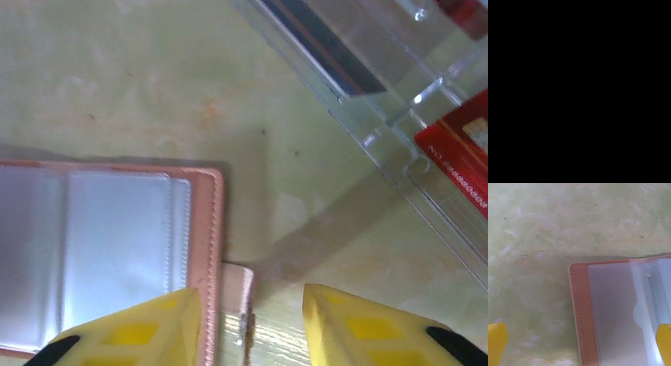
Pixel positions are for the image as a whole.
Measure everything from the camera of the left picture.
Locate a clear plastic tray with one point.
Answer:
[380, 100]

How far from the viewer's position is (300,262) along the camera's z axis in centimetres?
12.4

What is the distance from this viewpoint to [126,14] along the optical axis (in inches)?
5.77

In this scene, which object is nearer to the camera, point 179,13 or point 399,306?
point 399,306

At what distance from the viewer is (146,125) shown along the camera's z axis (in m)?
0.144

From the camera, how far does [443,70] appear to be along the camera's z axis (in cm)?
10.9

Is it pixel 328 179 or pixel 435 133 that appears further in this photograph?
pixel 328 179

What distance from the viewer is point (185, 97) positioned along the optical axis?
13.8 cm

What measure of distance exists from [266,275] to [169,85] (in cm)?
9.8

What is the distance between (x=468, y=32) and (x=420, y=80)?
0.88 inches

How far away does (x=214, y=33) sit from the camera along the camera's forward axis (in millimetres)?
134

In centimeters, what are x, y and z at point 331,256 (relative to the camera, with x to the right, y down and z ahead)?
(3.5, 3.0, 12.1)

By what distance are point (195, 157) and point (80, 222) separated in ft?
0.236

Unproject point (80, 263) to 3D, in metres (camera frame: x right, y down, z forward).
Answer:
(-0.086, 0.042, 0.152)

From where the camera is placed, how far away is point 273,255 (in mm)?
127

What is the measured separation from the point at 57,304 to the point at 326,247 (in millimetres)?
146

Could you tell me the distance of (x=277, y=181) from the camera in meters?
0.127
